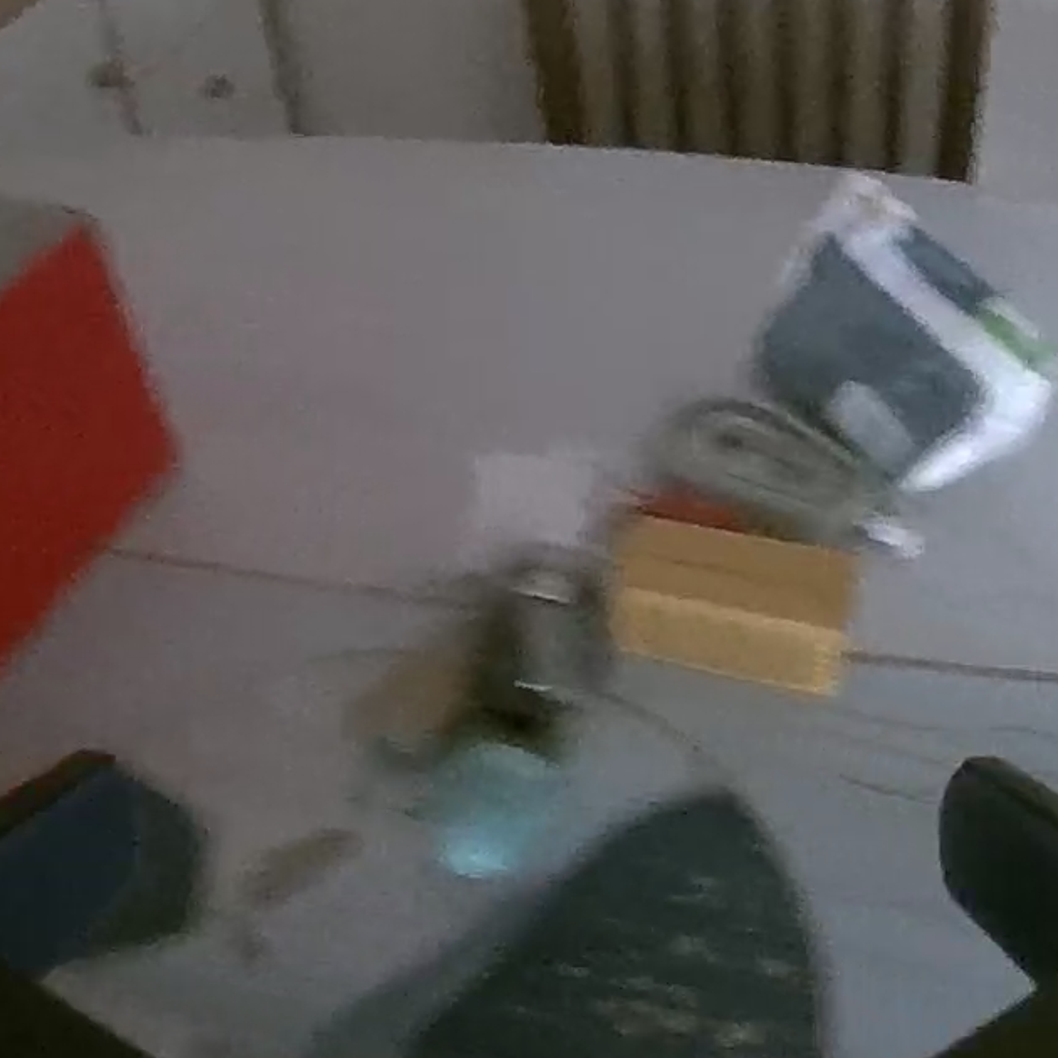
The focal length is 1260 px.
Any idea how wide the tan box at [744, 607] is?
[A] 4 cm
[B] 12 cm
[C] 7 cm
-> A
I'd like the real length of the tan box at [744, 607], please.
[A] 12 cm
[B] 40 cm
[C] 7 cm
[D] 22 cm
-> C
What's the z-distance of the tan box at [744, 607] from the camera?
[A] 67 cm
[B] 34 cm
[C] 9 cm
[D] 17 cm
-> B
